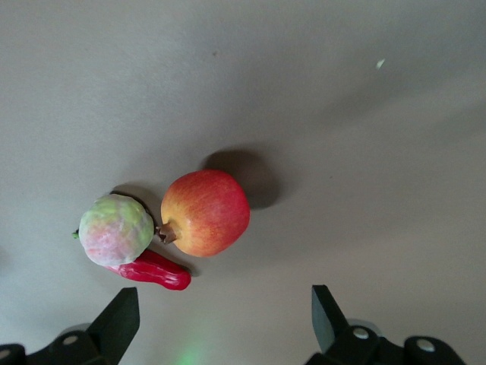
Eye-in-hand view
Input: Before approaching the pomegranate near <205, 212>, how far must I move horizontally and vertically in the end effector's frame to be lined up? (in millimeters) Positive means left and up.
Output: 20, 28
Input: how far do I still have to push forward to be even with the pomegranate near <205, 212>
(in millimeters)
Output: 77
